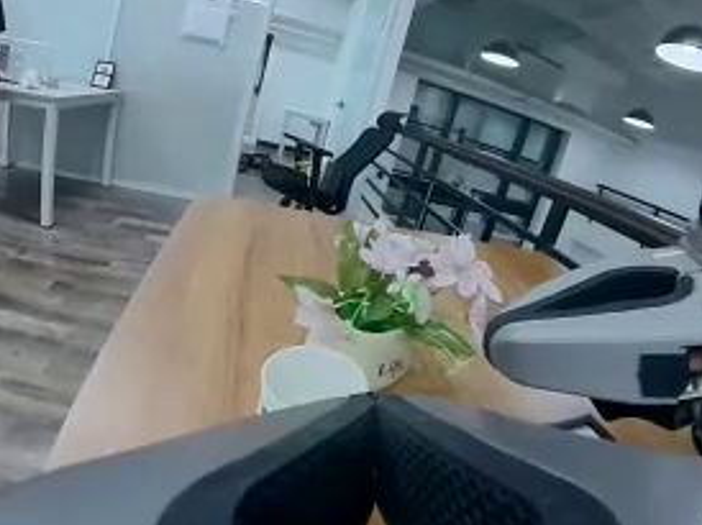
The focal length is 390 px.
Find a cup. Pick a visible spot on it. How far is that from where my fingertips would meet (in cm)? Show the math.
Where the fingertips would meet: at (394, 390), depth ≈ 11.0 cm
Cup: at (295, 377), depth ≈ 28.7 cm
Ahead = object depth - fingertip depth = 28.7 - 11.0 = 17.7 cm
Right of the fingertips ≈ -6.5 cm
Down from the fingertips ≈ 7.7 cm
Distance = sqrt(ahead^2 + right^2 + down^2) = sqrt(17.7^2 + (-6.5)^2 + 7.7^2) = 20.4 cm
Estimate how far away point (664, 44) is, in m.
2.38
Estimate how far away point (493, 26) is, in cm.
485.7
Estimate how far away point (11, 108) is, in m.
2.36
